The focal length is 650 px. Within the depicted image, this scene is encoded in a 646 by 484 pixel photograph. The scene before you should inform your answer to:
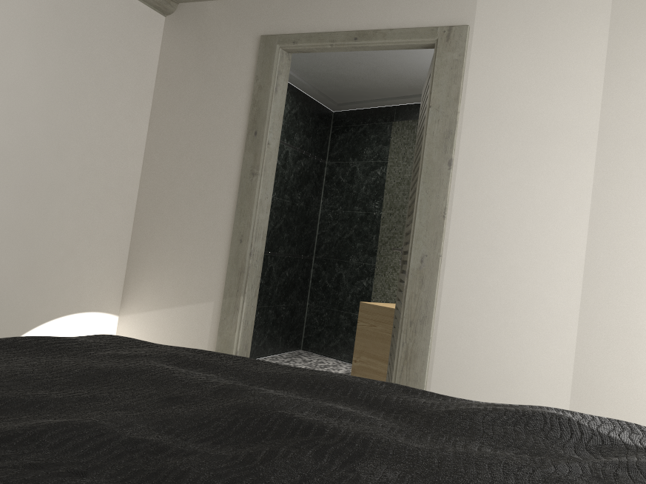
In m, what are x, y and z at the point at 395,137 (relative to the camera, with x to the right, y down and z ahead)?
(0.77, -1.11, 6.80)

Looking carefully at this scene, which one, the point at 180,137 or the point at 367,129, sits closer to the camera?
the point at 180,137

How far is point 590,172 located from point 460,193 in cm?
71

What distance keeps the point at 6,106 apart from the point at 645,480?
12.4ft

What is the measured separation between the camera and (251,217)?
4271mm

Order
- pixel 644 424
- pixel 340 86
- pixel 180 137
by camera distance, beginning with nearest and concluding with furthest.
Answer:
1. pixel 644 424
2. pixel 180 137
3. pixel 340 86

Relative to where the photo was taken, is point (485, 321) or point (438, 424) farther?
point (485, 321)

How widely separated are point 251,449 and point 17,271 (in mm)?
3347

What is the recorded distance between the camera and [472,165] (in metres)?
3.48

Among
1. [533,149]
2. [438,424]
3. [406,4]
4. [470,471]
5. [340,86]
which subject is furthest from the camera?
[340,86]

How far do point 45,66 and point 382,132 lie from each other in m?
3.67

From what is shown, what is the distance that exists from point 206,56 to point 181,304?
5.60 feet

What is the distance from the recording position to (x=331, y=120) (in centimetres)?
764

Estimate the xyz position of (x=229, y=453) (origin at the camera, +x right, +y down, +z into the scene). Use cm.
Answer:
(-15, 35, 112)

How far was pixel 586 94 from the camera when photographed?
3250mm

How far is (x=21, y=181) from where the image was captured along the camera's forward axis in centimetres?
403

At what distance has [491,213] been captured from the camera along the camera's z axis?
3.42 metres

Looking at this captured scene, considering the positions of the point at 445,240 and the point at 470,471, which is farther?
the point at 445,240

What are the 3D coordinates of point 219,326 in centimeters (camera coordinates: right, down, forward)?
(-65, 54, 434)

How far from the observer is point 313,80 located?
6.53 m

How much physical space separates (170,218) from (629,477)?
3.93 metres

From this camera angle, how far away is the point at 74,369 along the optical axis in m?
1.63

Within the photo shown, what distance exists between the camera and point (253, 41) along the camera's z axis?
4424 millimetres
